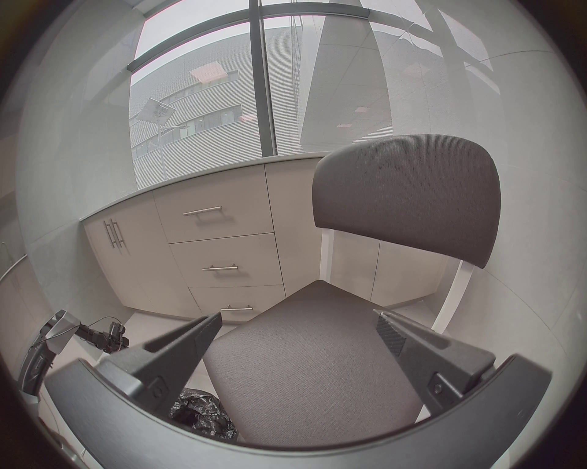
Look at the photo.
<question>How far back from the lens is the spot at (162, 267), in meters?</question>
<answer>0.586m</answer>
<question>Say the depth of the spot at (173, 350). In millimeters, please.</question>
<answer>44mm</answer>
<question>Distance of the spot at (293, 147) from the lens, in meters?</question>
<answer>0.835m</answer>
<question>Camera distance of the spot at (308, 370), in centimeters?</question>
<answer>21.4cm</answer>
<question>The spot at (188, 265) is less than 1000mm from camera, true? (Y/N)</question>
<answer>Y</answer>
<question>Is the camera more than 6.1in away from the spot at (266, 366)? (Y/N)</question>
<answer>Y</answer>
